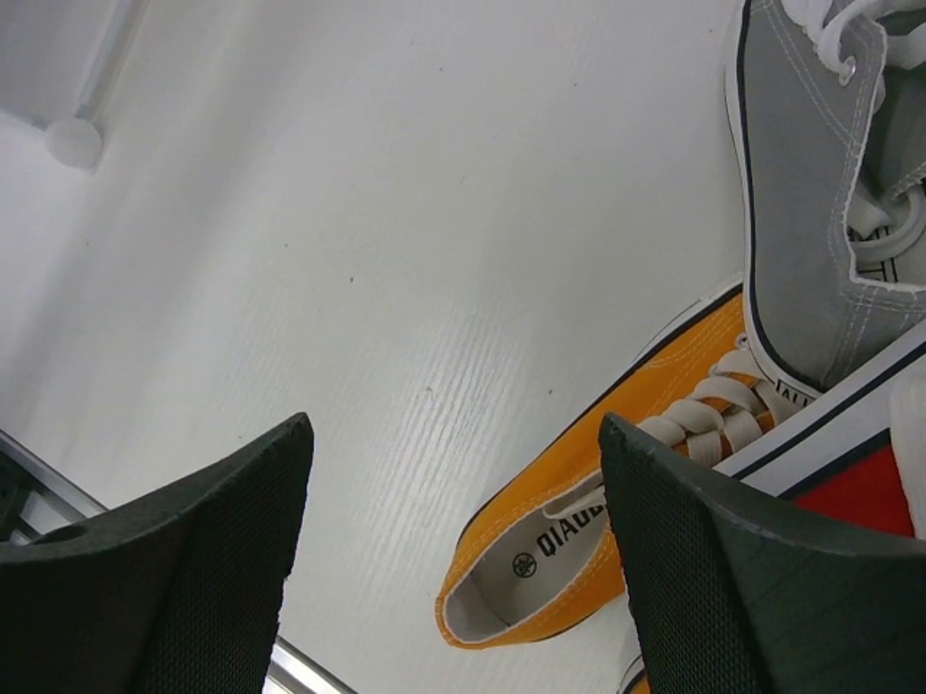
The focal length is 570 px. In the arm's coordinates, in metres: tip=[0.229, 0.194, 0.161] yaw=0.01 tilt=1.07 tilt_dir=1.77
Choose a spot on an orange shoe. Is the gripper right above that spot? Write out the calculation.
Orange shoe: at (536, 567)
Where the gripper would land: (552, 436)
Error right in the picture ~ -0.006 m
Error up in the picture ~ -0.061 m
Picture right, in the arm's axes = (cos(yaw), sin(yaw)) = (cos(0.01), sin(0.01)) = (1.000, 0.010)
Picture up, in the arm's axes = (-sin(yaw), cos(yaw)) = (-0.010, 1.000)
Move = error right * picture right + error up * picture up = -0.006 * (1.000, 0.010) + (-0.061) * (-0.010, 1.000) = (-0.005, -0.061) m
New position = tip + move = (0.229, 0.194) + (-0.005, -0.061) = (0.224, 0.133) m
Distance to move = sqrt((-0.005)**2 + (-0.061)**2) = 0.061 m
Lined up (within 0.02 m)? 0.061 >= 0.02, so no
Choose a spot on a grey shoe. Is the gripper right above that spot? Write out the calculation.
Grey shoe: at (828, 123)
Where the gripper would land: (552, 436)
Error right in the picture ~ 0.116 m
Error up in the picture ~ 0.106 m
Picture right, in the arm's axes = (cos(yaw), sin(yaw)) = (cos(0.01), sin(0.01)) = (1.000, 0.010)
Picture up, in the arm's axes = (-sin(yaw), cos(yaw)) = (-0.010, 1.000)
Move = error right * picture right + error up * picture up = 0.116 * (1.000, 0.010) + 0.106 * (-0.010, 1.000) = (0.115, 0.107) m
New position = tip + move = (0.229, 0.194) + (0.115, 0.107) = (0.344, 0.301) m
Distance to move = sqrt(0.115**2 + 0.107**2) = 0.157 m
Lined up (within 0.02 m)? 0.157 >= 0.02, so no
